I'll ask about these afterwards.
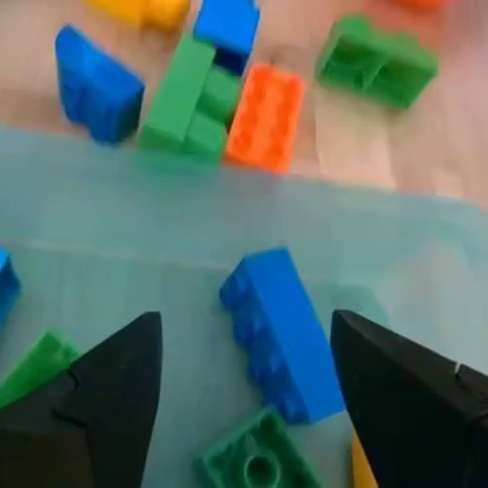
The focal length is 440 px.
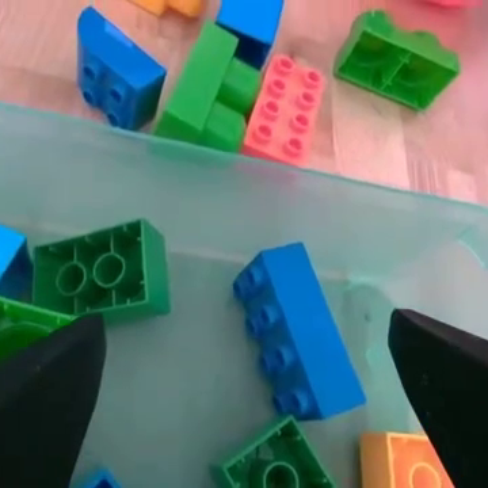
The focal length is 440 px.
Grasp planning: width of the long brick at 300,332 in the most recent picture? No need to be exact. Probably around 3 centimeters.
